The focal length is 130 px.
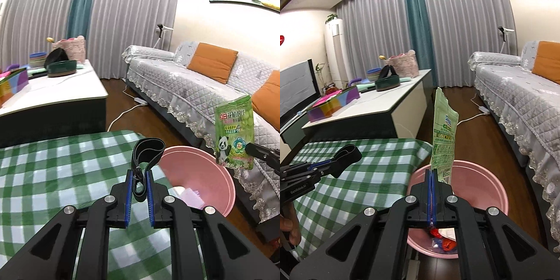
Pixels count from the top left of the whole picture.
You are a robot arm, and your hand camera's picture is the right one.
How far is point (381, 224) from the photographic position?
0.214 ft

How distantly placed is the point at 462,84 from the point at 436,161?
220.6cm

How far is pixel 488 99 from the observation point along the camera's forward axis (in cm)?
99.1

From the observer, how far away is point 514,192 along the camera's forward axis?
46.0 centimetres

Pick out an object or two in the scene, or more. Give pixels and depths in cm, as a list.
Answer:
- green-and-white checked cloth (379,163): 34.3 cm
- dark green tray (387,84): 64.2 cm
- white power strip (483,109): 112.2 cm
- multicoloured box (334,105): 47.9 cm
- pink bin (495,183): 26.7 cm
- white-topped counter (379,105): 43.2 cm

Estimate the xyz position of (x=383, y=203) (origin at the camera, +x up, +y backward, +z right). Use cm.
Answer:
(-12.7, -23.9, -7.5)

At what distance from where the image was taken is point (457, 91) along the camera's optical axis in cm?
181.2

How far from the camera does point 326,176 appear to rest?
0.33 metres

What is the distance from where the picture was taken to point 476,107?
1257 mm

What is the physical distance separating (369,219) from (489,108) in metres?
1.22

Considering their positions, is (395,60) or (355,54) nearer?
(395,60)

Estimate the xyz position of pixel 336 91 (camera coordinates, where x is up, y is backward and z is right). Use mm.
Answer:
(243, -548, -431)

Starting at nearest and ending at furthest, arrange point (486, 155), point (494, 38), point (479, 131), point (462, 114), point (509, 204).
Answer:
point (509, 204) < point (486, 155) < point (479, 131) < point (462, 114) < point (494, 38)

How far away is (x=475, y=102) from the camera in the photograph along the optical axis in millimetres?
1380

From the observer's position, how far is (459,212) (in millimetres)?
65

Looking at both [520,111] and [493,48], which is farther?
[493,48]

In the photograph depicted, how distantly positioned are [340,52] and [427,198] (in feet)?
8.00

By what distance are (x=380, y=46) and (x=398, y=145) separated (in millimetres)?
2222
